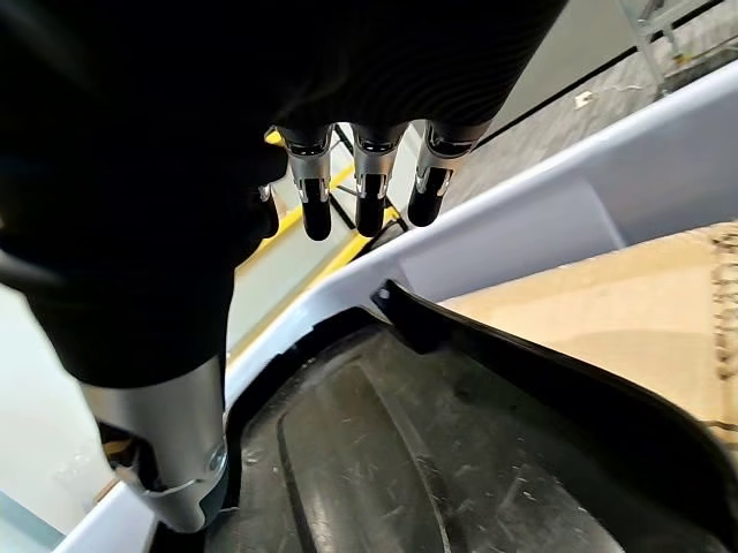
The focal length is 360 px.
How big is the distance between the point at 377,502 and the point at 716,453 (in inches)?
3.84

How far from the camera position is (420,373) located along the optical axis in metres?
0.148

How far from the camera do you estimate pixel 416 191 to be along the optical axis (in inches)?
5.71

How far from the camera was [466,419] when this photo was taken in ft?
0.427

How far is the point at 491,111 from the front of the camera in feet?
0.283

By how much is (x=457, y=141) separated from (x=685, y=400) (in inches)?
4.51

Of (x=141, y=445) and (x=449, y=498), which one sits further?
(x=449, y=498)

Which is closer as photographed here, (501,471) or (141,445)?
(141,445)

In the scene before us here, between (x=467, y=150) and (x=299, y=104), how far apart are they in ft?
0.248

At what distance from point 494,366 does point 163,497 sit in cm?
9.8

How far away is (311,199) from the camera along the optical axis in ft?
0.484

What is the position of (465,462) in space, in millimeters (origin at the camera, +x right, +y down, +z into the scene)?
(38, 56, 121)

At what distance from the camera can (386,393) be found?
0.158 meters

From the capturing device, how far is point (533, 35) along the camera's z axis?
66mm

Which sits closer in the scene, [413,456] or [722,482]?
[722,482]

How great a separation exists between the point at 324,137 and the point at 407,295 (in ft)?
0.261

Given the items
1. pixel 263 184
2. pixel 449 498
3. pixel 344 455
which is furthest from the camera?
pixel 344 455

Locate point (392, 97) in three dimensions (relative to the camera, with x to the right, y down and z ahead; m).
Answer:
(0.008, -0.040, 0.074)

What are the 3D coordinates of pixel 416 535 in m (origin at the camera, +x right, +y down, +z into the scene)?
(0.021, 0.076, 0.115)

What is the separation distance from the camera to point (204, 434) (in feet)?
0.243

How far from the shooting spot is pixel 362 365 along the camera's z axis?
7.16 inches

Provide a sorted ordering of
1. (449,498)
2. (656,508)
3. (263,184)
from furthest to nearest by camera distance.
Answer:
(449,498), (656,508), (263,184)

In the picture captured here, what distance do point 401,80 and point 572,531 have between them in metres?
0.118
